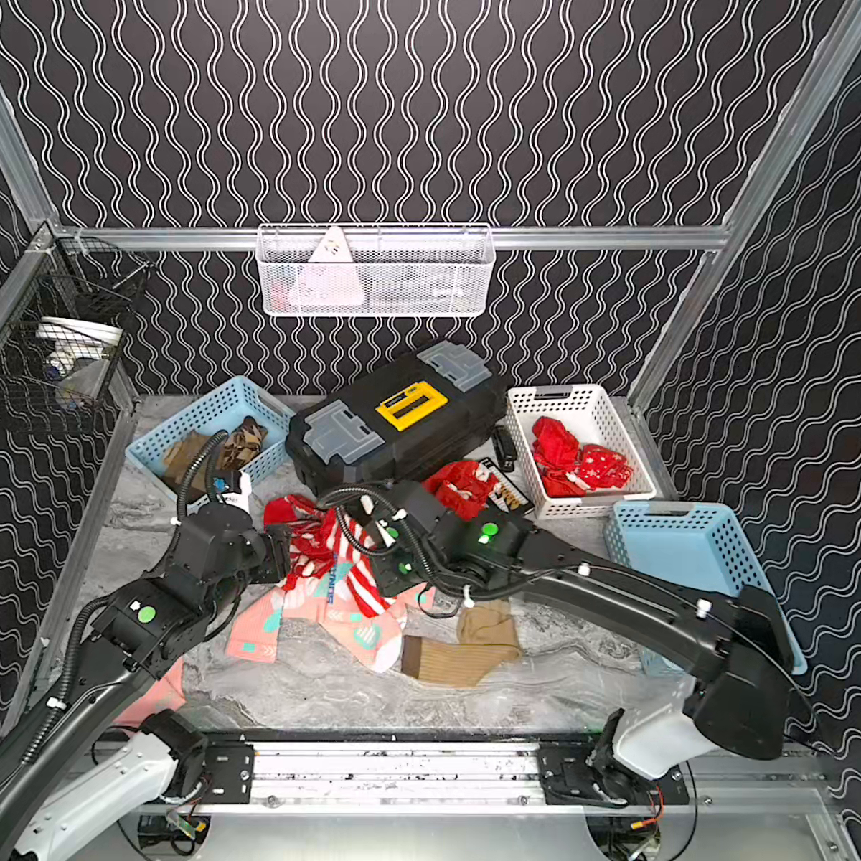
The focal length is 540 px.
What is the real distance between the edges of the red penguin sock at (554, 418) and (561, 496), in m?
0.156
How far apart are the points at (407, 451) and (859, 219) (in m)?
0.693
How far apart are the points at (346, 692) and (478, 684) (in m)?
0.206
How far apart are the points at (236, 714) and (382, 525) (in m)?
0.449
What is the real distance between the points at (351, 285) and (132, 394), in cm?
63.3
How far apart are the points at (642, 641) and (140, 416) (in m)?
1.057
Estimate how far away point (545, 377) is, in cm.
122.6
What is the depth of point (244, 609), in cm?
91.0
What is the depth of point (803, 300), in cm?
79.9
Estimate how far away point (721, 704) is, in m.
0.426
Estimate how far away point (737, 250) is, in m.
0.949
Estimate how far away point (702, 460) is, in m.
1.036
